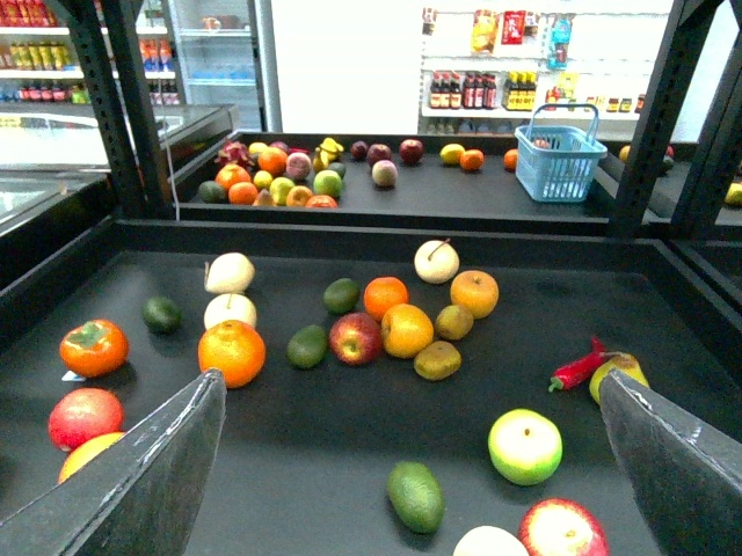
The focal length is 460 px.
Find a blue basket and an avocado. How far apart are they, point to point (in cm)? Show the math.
Blue basket: pixel (559, 162), depth ≈ 132.4 cm
Avocado: pixel (416, 495), depth ≈ 49.2 cm
Difference across the image ≈ 75.9 cm
Depth difference = 132.4 - 49.2 = 83.2 cm
Total distance = sqrt(difference across the image^2 + depth difference^2) = sqrt(75.9^2 + 83.2^2) = 112.6 cm
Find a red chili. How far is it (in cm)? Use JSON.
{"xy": [576, 366], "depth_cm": 69.6}
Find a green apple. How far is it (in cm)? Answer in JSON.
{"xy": [524, 445], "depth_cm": 53.1}
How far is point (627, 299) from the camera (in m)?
0.91
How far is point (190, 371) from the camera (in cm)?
71.7
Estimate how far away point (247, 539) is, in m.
0.49
